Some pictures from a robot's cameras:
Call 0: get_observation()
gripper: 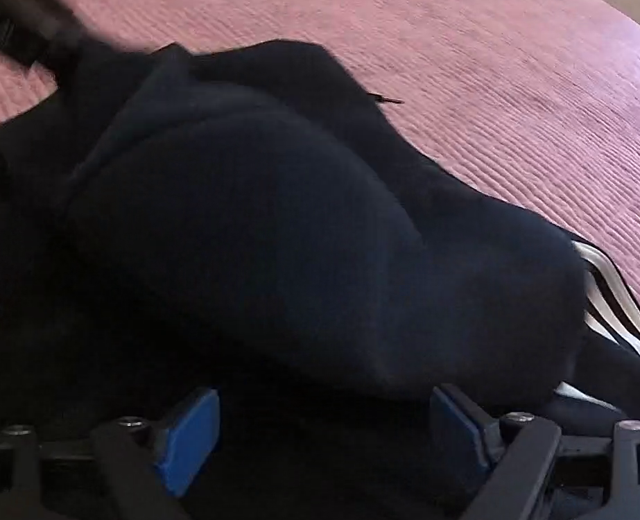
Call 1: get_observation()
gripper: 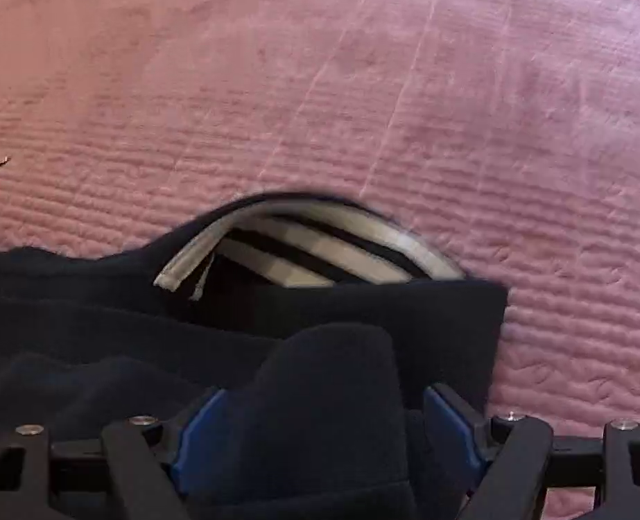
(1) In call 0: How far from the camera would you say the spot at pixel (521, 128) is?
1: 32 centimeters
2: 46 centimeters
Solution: 2
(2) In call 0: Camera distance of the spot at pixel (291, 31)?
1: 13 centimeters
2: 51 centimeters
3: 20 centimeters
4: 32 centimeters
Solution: 2
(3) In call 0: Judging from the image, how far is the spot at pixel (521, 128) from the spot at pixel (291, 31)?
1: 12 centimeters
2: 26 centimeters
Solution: 2
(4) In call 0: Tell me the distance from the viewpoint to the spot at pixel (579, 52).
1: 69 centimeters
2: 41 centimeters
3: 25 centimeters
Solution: 1
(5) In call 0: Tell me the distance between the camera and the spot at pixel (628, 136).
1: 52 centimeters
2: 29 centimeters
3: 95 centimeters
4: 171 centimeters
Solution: 1
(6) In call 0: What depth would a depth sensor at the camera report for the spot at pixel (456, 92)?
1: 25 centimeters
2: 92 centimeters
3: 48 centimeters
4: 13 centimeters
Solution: 3
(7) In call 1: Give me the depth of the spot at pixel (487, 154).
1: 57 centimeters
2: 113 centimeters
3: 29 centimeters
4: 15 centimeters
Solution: 3
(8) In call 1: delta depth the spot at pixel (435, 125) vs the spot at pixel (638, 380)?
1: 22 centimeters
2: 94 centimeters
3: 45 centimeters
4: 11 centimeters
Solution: 4
